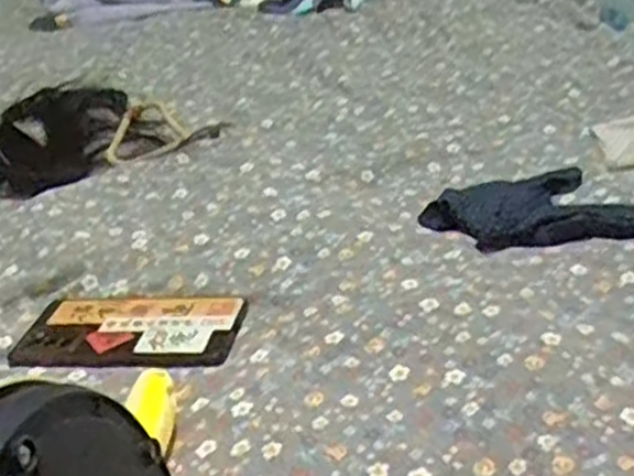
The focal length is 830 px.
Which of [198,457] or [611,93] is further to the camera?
[611,93]

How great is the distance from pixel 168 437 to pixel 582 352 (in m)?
0.27

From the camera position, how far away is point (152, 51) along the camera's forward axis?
1225 mm

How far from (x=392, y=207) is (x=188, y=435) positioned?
0.29m

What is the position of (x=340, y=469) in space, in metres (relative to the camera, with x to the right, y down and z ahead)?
(0.013, 0.131, 0.473)

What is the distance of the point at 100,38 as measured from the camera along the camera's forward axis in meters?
1.31

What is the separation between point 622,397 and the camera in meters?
0.50

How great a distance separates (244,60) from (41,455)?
0.88 metres

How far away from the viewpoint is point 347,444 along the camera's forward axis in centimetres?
48.6

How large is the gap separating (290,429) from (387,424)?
0.06 metres

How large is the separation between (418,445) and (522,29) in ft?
2.38

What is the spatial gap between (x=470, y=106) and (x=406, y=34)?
284 mm

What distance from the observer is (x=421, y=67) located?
1.01m

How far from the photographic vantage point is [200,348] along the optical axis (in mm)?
586

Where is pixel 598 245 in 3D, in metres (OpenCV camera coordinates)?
(0.216, 0.005, 0.637)

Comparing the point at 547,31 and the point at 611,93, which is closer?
the point at 611,93

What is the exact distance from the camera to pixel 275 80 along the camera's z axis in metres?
1.05

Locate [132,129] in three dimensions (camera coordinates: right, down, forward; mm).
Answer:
(-212, -124, 962)

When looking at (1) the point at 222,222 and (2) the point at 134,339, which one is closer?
(2) the point at 134,339

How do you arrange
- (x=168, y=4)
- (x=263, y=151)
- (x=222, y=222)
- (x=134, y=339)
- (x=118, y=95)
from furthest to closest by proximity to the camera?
1. (x=168, y=4)
2. (x=118, y=95)
3. (x=263, y=151)
4. (x=222, y=222)
5. (x=134, y=339)

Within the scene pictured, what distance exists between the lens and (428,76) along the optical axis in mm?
964

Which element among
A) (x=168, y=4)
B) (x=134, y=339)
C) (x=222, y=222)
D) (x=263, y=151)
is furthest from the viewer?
(x=168, y=4)

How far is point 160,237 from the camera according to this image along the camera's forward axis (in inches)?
27.87
